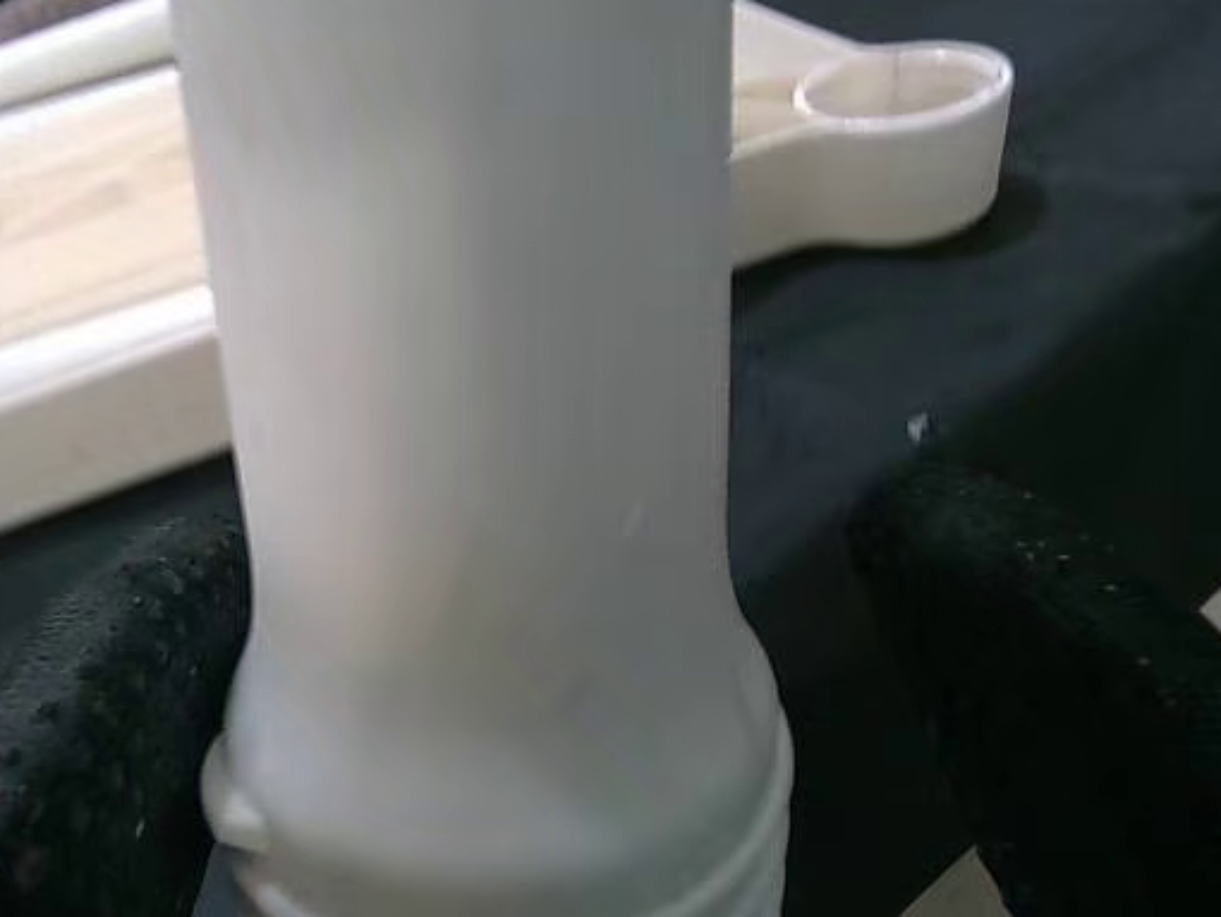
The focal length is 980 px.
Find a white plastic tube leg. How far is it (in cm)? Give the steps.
Position in the image: (496, 781)
Endpoints: (242, 471), (725, 445)
Apparent span = sqrt((725 - 242)^2 + (471 - 445)^2) = 484 px
Physical span: about 3.4 cm
Distance = focal length * physical span / apparent span = 980 * 3.4 / 484 = 6.9 cm
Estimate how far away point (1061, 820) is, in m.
0.07
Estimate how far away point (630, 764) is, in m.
0.07
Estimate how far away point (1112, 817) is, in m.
0.06
